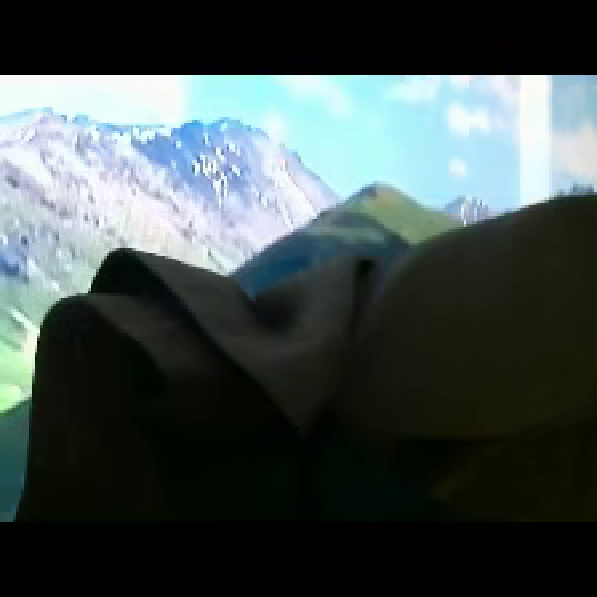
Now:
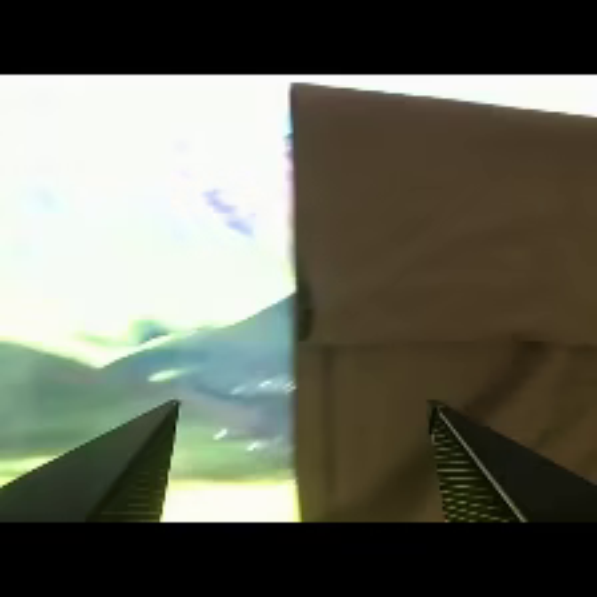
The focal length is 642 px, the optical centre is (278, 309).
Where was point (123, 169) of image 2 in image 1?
out of view
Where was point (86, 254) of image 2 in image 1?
out of view
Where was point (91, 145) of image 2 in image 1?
out of view
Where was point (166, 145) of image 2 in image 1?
out of view
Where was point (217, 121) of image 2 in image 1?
out of view
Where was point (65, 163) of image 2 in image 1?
out of view
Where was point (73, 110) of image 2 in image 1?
out of view
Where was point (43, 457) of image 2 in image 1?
out of view
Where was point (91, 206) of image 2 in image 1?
out of view
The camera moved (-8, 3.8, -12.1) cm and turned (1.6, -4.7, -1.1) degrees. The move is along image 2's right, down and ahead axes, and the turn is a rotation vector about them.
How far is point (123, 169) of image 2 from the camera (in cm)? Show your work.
In image 1: out of view, so can't triangulate
Depth by eye ~ 37.3 cm
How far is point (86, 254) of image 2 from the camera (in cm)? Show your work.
In image 1: out of view, so can't triangulate
Depth by eye ~ 36.7 cm
